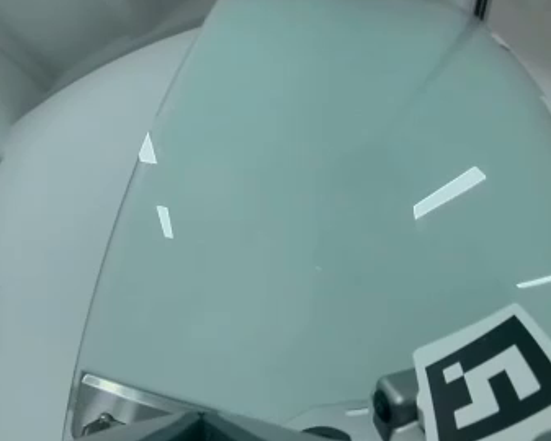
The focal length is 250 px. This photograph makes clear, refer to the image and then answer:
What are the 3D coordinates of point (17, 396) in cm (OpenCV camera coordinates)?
(-72.8, 46.5, 32.7)

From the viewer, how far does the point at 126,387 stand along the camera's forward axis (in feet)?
0.487

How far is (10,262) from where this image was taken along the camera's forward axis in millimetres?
582

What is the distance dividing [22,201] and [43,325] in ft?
2.219

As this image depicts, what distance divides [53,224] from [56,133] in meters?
0.642

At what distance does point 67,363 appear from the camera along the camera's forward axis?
36.8 cm

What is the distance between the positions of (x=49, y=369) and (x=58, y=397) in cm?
8.0

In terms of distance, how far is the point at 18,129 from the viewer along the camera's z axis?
1.211 m

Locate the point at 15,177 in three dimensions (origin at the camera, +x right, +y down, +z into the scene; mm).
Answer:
(-1280, -342, 870)

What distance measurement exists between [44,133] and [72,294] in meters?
1.105

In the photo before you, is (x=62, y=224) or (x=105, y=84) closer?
(x=62, y=224)

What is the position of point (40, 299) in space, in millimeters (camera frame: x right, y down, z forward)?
(-666, 187, 474)

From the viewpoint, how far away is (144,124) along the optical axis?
71.3 cm

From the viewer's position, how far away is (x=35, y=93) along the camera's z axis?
1565 millimetres

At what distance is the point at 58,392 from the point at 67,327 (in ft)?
0.569

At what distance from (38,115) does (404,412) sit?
6.785 feet

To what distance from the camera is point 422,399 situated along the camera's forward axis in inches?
3.53

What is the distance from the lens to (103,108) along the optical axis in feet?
2.857

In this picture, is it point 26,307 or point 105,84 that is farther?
point 105,84

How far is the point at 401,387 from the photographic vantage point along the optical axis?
0.101m
